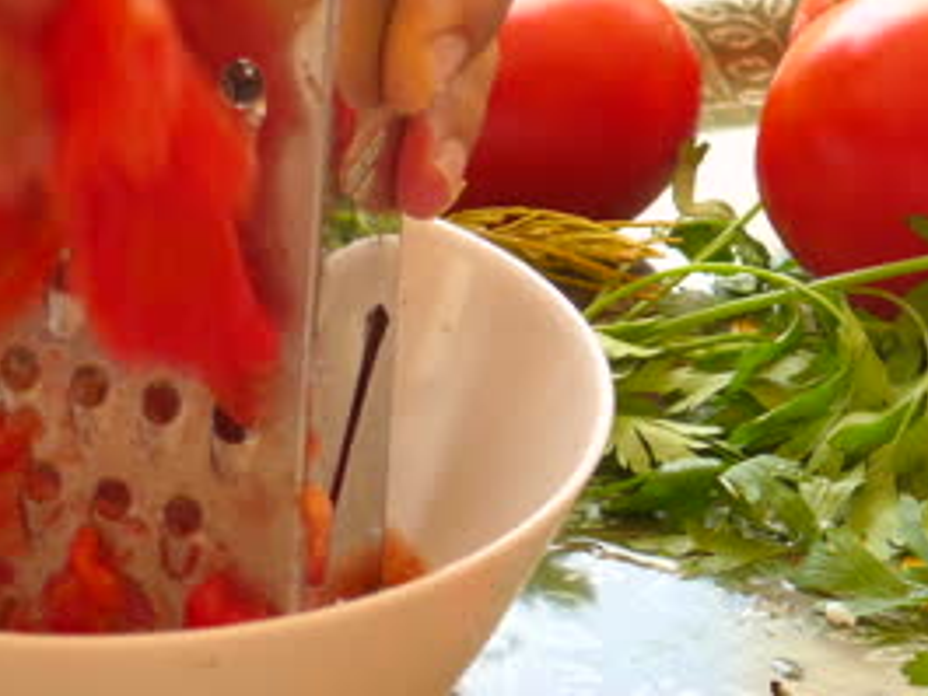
How much distance separates the camera from the whole red tomato @ (586, 96)? (Unit: mm) Roughly is fine. Leave out the unit.
Answer: 975
What's the spatial distance between the whole red tomato @ (586, 96) and the green herb leaf @ (667, 487)? (Unit: mm) Roughly is fine. Leave out the unit.
Answer: 174
